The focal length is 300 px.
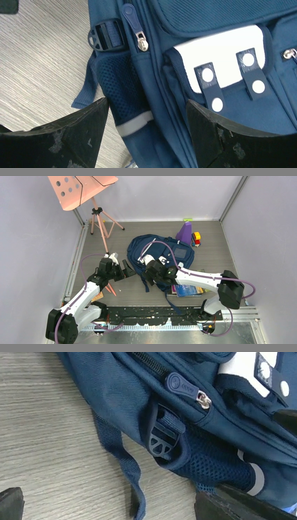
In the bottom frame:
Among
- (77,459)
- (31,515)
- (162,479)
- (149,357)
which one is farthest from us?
(162,479)

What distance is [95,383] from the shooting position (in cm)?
18.4

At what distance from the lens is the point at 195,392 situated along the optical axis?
0.22 m

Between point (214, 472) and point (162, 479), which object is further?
point (162, 479)

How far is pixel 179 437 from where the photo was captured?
22.1 cm

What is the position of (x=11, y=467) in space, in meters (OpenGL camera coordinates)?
(-0.096, -0.022, -0.197)

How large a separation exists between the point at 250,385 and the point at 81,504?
168 mm

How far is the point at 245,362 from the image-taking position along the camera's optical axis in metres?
0.25

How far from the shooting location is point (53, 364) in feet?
0.69

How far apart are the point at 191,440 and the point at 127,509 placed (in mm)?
102

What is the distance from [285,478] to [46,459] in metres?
0.22

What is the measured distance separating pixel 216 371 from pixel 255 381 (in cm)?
4.0

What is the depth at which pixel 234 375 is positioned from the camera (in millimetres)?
241

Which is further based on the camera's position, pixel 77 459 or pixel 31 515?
pixel 77 459

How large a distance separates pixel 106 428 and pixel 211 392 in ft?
0.29

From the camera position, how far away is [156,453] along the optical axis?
215 mm

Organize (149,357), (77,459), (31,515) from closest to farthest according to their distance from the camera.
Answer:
(149,357) < (31,515) < (77,459)

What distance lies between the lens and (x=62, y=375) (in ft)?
0.71

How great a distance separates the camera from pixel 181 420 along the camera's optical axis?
0.23 metres

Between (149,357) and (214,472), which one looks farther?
(214,472)

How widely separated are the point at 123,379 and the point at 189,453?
76 mm

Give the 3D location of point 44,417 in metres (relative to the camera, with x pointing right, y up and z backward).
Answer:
(-0.076, 0.014, -0.211)

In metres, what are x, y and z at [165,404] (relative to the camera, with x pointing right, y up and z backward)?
(0.011, 0.022, -0.214)
